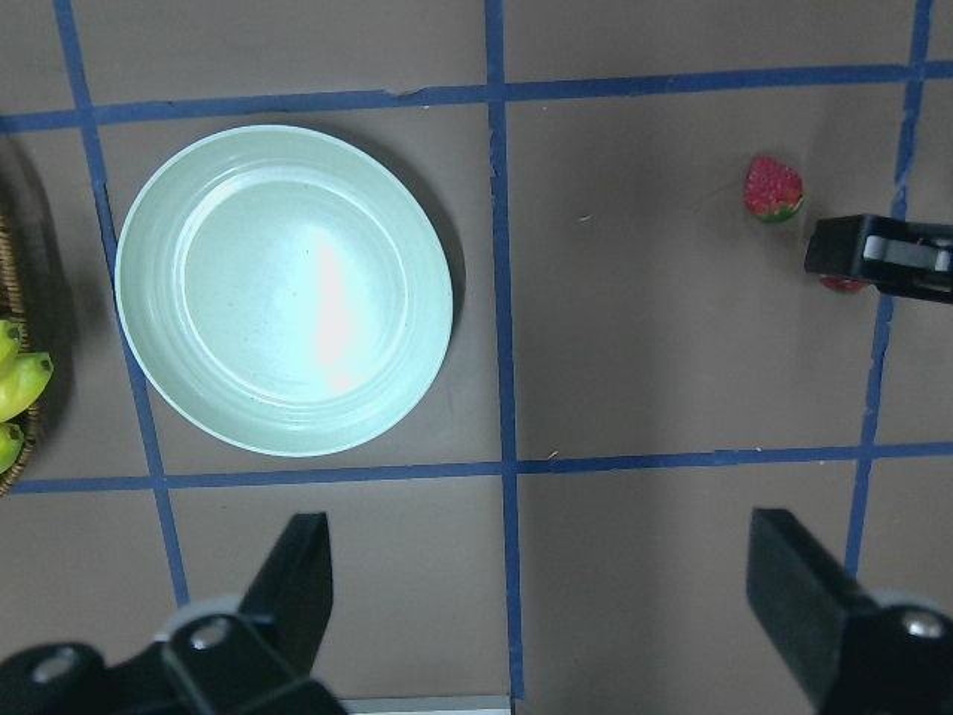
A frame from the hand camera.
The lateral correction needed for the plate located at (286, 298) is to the left.
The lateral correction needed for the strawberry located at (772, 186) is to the right.
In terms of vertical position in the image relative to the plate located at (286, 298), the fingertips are further down.
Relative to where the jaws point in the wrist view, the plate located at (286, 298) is 1.7 centimetres up.
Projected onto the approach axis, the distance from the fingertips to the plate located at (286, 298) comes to 27.7 centimetres.
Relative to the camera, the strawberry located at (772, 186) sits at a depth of 39.0 centimetres.
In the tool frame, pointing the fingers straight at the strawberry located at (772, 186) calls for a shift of 14.2 centimetres right and 8.3 centimetres up.
